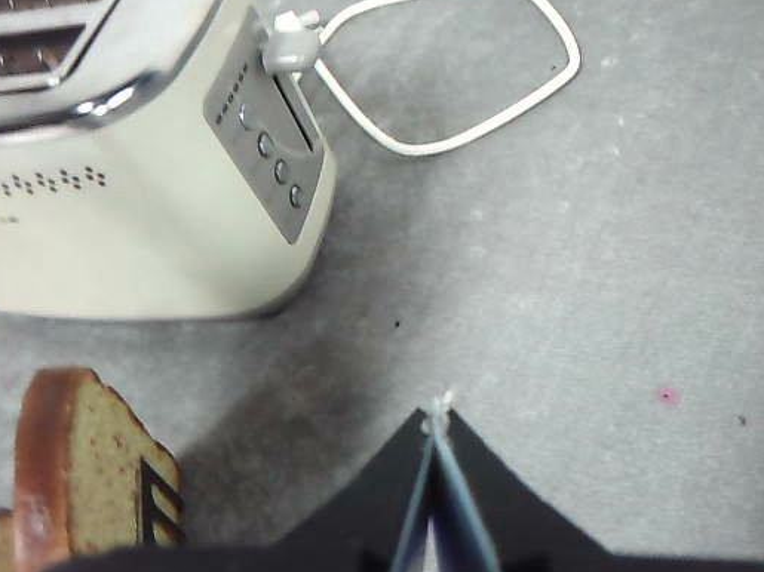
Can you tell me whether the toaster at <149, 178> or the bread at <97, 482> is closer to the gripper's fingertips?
the bread
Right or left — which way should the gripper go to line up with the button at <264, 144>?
left
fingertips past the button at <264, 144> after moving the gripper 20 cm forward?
no
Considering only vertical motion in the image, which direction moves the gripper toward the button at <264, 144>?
up
